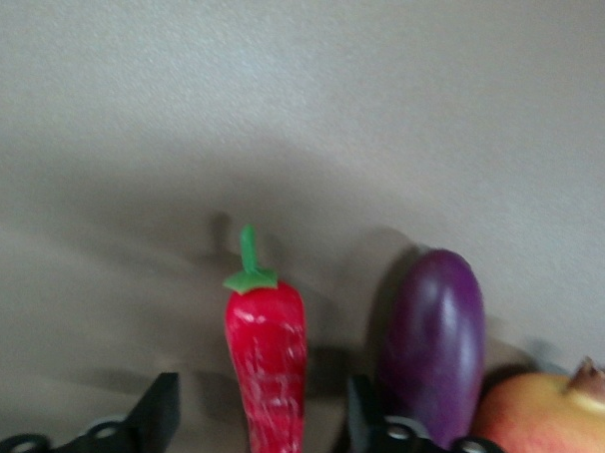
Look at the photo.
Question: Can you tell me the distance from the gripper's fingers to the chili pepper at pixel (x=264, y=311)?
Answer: 1.8 in, roughly.

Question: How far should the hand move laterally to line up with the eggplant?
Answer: About 2.4 in right, I think.

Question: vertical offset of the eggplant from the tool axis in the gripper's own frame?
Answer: Shift 0.9 in up to line up.

